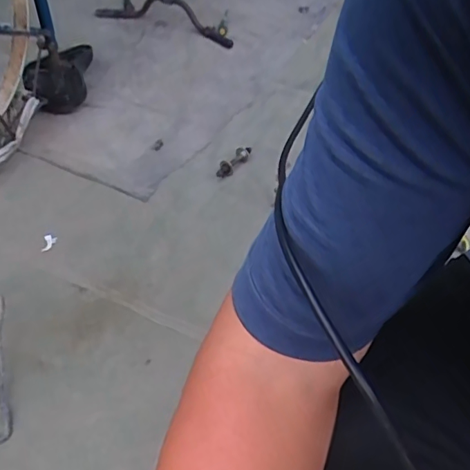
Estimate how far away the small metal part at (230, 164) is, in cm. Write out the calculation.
Edges: (217, 177), (250, 146)
Physical size: about 10.8 cm
Size in the image = sqrt((250 - 217)^2 + (177 - 146)^2) = 45 px
Focal length: about 490 px
Depth = focal length * physical size / size in the image = 490 * 10.8 / 45 = 117.6 cm
